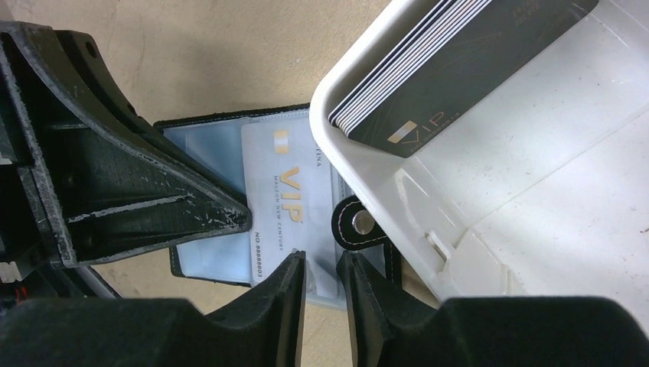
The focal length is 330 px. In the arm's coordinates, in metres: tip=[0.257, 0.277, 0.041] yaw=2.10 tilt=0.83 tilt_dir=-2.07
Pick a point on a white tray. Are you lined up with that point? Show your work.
White tray: at (510, 210)
Spot straight below the gripper: (336, 263)
Gap right in the picture ≈ 0.071 m
Gap up in the picture ≈ 0.027 m
Picture right, in the arm's axes = (cos(yaw), sin(yaw)) = (cos(2.10), sin(2.10)) = (-0.505, 0.863)
Picture up, in the arm's axes = (-sin(yaw), cos(yaw)) = (-0.863, -0.505)
Move = gap right · picture right + gap up · picture up = 0.071 · (-0.505, 0.863) + 0.027 · (-0.863, -0.505) = (-0.059, 0.048) m
New position = tip + move = (0.257, 0.277) + (-0.059, 0.048) = (0.198, 0.325) m
Length of the move = √((-0.059)² + 0.048²) = 0.076 m
Lined up (within 0.02 m)? 0.076 ≥ 0.02, so no
